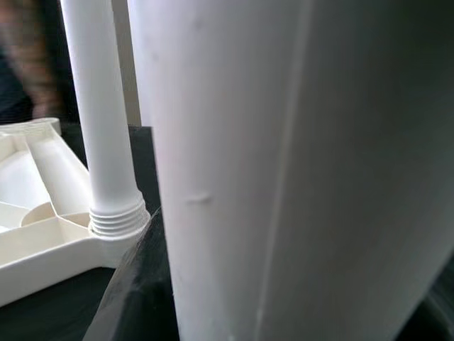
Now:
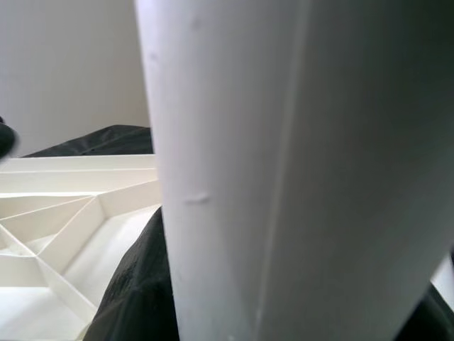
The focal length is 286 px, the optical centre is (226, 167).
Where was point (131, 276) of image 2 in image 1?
on the gripper
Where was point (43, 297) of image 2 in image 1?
out of view
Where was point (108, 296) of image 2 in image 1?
on the gripper
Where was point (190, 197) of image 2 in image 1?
moved
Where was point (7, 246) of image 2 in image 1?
out of view
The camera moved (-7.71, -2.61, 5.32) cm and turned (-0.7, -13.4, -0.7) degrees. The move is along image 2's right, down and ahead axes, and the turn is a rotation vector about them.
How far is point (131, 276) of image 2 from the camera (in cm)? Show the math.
In image 1: it moves with the camera, so can't triangulate
Estimated depth ≈ 6.5 cm
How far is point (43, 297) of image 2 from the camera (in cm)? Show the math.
In image 1: out of view, so can't triangulate
Estimated depth ≈ 26.2 cm
